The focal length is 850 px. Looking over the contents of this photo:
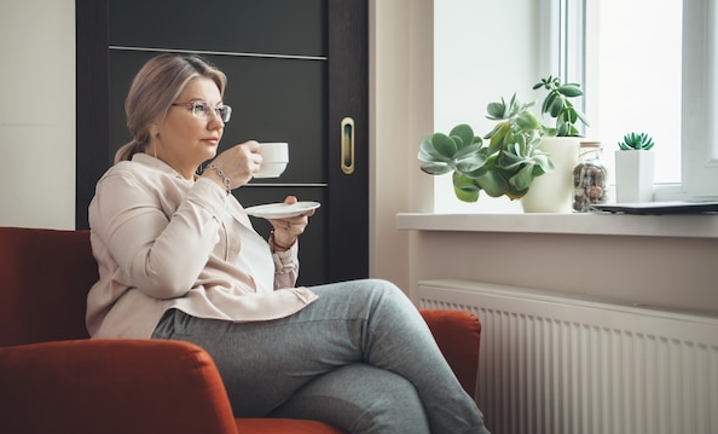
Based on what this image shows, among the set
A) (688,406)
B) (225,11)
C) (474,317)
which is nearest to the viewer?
(688,406)

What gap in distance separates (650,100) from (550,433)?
95 centimetres

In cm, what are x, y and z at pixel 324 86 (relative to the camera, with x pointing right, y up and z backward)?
(-12, 44, -285)

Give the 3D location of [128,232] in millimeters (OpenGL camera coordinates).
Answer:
(-442, -30, -1636)

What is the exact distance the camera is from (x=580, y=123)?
8.49 feet

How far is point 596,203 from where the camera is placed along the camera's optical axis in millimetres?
2205

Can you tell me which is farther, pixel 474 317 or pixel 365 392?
pixel 474 317

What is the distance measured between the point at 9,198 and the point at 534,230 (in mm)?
1461

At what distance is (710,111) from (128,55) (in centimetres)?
167

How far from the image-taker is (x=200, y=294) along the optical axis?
167 centimetres

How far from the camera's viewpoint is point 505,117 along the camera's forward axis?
93.7 inches

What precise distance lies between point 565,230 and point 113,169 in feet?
3.53

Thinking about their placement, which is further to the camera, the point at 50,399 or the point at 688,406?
the point at 688,406

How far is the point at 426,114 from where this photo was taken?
2754 mm

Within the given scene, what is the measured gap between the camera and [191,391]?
1382 millimetres

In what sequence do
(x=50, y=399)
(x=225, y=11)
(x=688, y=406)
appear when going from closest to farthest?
1. (x=50, y=399)
2. (x=688, y=406)
3. (x=225, y=11)

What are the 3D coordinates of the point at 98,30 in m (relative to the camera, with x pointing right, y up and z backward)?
(-0.78, 0.56, -2.54)

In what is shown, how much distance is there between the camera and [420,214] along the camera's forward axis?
8.74 feet

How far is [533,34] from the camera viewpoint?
2798mm

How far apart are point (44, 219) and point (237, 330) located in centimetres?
108

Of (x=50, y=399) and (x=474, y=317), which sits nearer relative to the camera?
(x=50, y=399)

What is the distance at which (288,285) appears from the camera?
6.83ft

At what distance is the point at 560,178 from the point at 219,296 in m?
1.10
